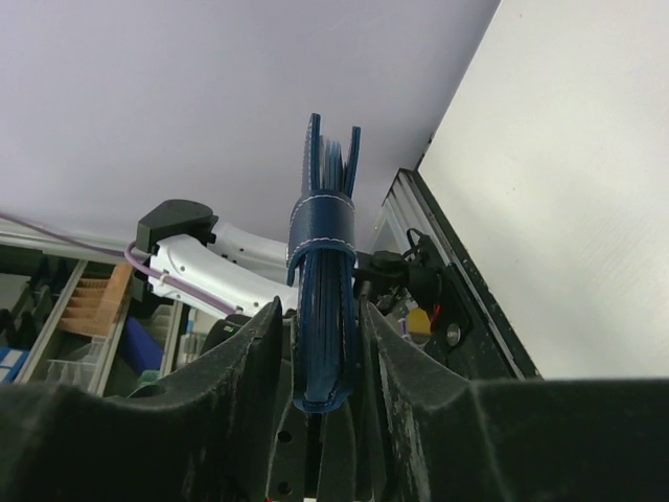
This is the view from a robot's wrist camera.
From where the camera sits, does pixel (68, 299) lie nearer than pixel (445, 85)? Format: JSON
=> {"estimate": false}
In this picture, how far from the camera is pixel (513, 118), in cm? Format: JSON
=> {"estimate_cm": 52.1}
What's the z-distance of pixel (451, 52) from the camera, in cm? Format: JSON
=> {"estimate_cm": 68.5}
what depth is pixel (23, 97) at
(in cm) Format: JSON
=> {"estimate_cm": 61.8}
